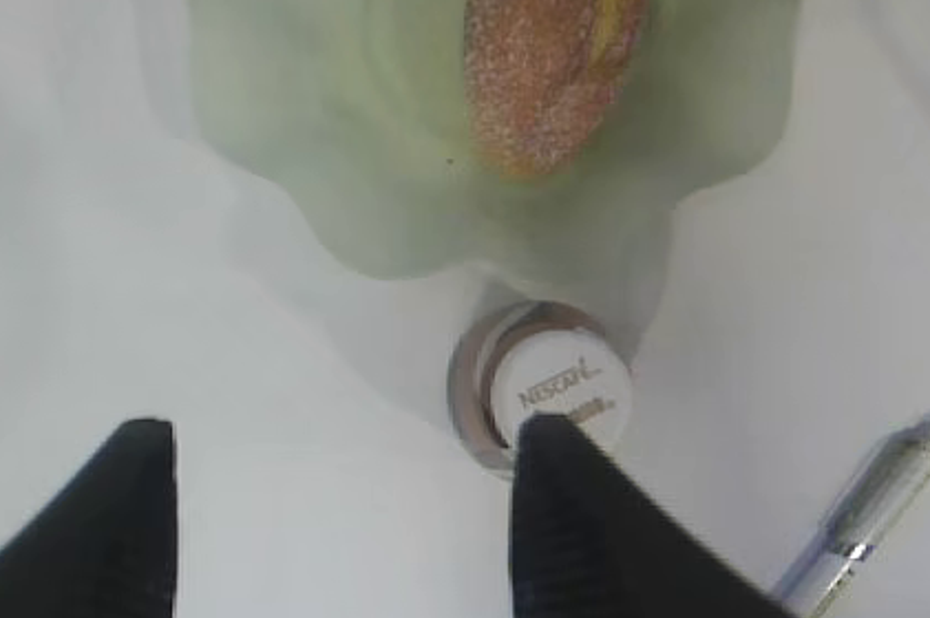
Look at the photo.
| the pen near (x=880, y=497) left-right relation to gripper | right |
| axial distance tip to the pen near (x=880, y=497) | 22 centimetres |
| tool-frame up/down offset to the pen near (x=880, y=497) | down 16 centimetres |
